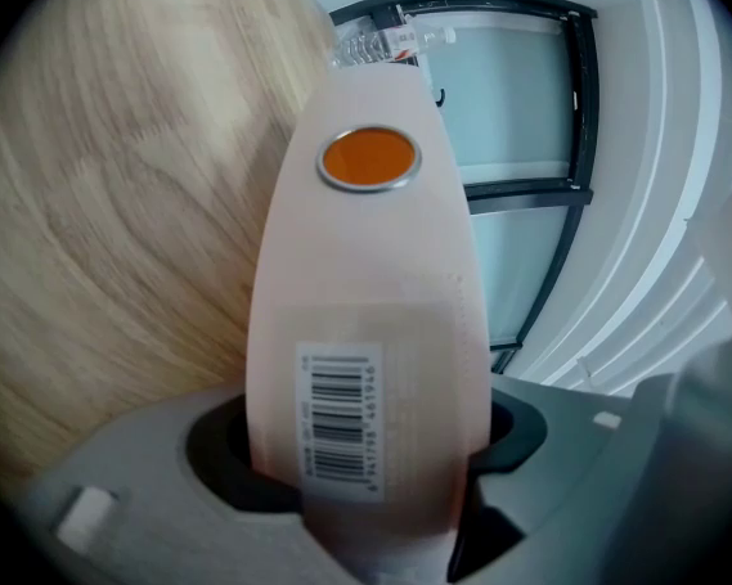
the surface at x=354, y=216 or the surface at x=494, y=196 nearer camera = the surface at x=354, y=216
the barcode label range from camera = 6.8 cm
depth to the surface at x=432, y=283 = 7.7 cm
